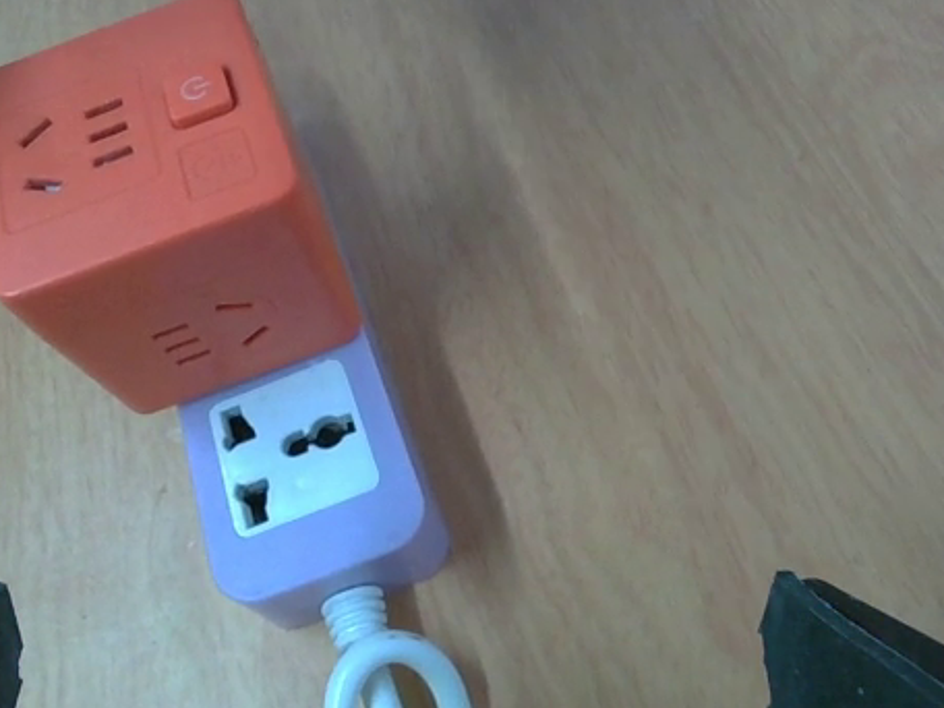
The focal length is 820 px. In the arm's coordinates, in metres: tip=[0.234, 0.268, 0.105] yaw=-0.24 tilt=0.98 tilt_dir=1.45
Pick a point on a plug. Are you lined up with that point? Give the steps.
Plug: at (315, 508)
Spot straight below the gripper: (462, 702)
Gap right in the picture ≈ -0.027 m
Gap up in the picture ≈ 0.037 m
Picture right, in the arm's axes = (cos(yaw), sin(yaw)) = (cos(-0.24), sin(-0.24)) = (0.971, -0.238)
Picture up, in the arm's axes = (-sin(yaw), cos(yaw)) = (0.238, 0.971)
Move = gap right × picture right + gap up × picture up = -0.027 × (0.971, -0.238) + 0.037 × (0.238, 0.971) = (-0.017, 0.042) m
New position = tip + move = (0.234, 0.268) + (-0.017, 0.042) = (0.217, 0.310) m
Distance to move = √((-0.017)² + 0.042²) = 0.045 m
Lined up (within 0.02 m)? 0.045 ≥ 0.02, so no
